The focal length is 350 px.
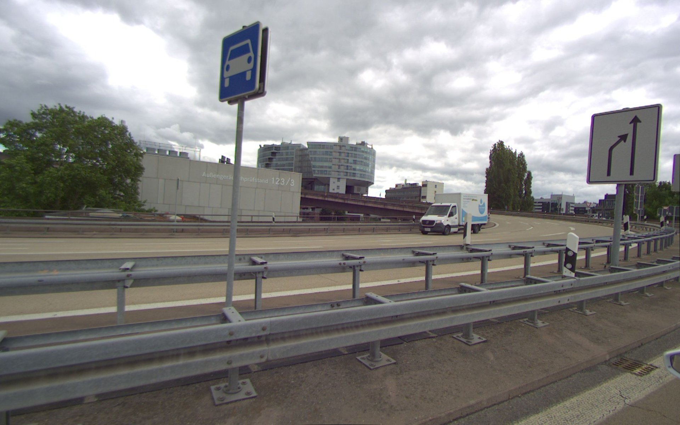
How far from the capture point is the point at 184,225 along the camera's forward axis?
1864 centimetres

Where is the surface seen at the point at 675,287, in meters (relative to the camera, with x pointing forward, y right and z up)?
(7.35, 7.02, -1.46)

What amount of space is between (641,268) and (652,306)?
0.60 metres

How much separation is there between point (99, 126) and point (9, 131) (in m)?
10.8

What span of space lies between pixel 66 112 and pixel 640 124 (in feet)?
185

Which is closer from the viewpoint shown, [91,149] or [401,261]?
[401,261]

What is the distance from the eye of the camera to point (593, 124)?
8.27 metres

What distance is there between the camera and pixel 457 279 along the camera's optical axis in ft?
20.0

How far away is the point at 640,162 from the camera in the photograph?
7537 mm

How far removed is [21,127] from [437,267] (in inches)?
2097

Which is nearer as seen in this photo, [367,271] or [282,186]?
[367,271]

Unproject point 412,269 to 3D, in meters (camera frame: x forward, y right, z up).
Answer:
(7.59, 1.52, -1.15)

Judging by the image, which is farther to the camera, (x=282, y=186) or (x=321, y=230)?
(x=282, y=186)

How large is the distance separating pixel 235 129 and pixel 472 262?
7253mm

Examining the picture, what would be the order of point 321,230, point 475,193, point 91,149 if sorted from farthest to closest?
point 91,149 → point 475,193 → point 321,230

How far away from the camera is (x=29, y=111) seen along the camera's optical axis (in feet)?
142

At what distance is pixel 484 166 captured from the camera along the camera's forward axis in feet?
259

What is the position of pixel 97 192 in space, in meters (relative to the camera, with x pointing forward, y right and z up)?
(43.30, -30.38, 2.73)

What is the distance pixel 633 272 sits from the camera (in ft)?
19.4

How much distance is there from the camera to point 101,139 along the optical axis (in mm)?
42695

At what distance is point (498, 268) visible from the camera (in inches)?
296

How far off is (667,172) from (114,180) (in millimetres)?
56338

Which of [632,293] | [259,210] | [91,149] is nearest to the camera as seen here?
[632,293]
